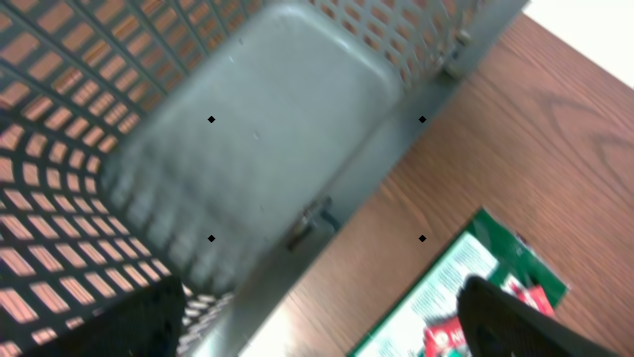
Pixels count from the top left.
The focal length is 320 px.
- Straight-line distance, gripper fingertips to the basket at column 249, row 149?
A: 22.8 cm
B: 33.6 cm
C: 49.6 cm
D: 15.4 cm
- B
